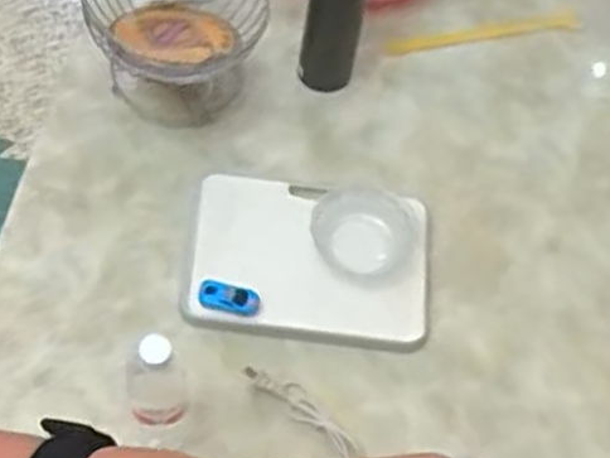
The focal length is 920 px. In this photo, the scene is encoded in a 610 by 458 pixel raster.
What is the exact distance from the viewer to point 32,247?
3.828 ft

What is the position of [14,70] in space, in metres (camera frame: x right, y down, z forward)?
(-0.611, -0.334, 1.909)

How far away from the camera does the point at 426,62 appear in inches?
55.29

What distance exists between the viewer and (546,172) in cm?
131.6

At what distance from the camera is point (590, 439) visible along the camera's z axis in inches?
44.12

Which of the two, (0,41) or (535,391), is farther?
(0,41)

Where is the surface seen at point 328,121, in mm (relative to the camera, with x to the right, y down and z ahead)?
(30, -151, 1330)

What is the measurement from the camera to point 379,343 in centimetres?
112.3

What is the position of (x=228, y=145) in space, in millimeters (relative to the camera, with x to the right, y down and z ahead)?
(-106, -114, 1273)

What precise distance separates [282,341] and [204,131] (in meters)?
0.334

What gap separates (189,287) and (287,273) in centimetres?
12.2

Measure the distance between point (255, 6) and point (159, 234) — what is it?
0.353 m

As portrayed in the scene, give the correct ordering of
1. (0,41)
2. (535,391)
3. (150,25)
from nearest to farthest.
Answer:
1. (535,391)
2. (150,25)
3. (0,41)

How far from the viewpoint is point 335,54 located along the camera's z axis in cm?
131.6

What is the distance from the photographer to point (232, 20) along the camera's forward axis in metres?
1.308

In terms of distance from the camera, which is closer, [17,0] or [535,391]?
[535,391]

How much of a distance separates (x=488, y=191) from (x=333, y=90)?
263mm

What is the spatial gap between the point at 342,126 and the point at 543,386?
0.448m

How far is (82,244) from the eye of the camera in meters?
1.166

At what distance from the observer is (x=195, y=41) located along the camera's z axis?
121.9cm

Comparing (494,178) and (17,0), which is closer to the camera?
(494,178)

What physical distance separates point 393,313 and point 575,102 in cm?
47.3

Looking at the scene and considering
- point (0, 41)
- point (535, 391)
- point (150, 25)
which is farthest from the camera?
point (0, 41)
